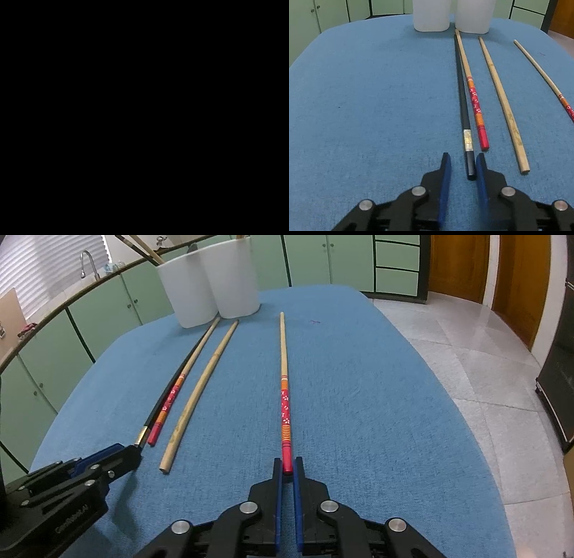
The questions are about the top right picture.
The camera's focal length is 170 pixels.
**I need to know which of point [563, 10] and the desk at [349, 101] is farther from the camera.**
Point [563, 10].

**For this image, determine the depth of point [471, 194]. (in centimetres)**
Around 10.9 centimetres.

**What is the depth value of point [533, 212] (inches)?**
Around 2.2 inches.

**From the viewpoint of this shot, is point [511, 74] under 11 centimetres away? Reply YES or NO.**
NO.

